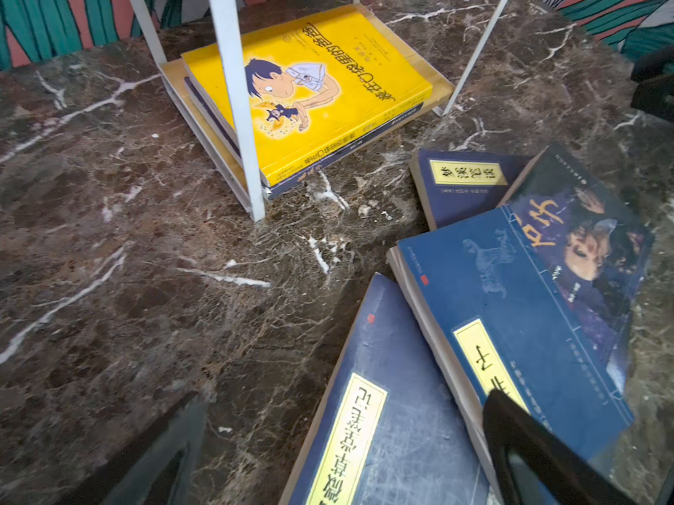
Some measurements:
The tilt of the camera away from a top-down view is 25 deg.
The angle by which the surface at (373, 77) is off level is 7 deg.
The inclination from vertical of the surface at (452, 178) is 84 deg.
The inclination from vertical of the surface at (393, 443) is 86 deg.
